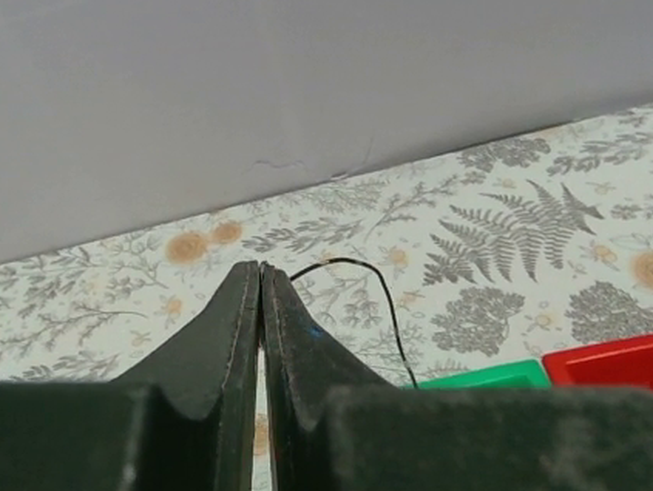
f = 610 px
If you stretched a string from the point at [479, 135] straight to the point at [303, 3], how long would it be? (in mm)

227

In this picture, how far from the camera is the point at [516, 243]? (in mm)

503

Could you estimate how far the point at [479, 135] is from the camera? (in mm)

584

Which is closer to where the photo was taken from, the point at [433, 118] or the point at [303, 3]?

point at [303, 3]

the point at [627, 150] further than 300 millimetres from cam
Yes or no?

yes

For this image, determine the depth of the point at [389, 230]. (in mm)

533

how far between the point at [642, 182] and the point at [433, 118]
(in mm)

180

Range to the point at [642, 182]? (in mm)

524

